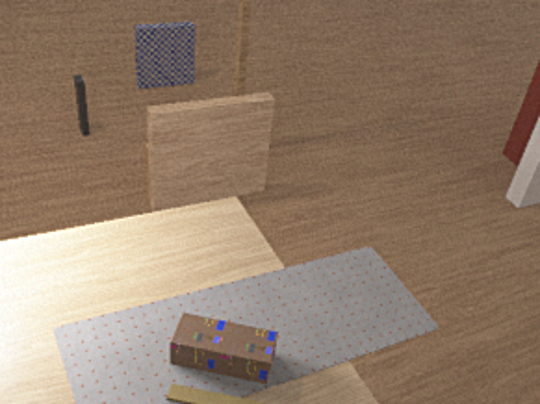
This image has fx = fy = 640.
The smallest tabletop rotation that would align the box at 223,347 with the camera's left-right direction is 11°.
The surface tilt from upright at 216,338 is 90°.
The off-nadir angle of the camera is 53°.
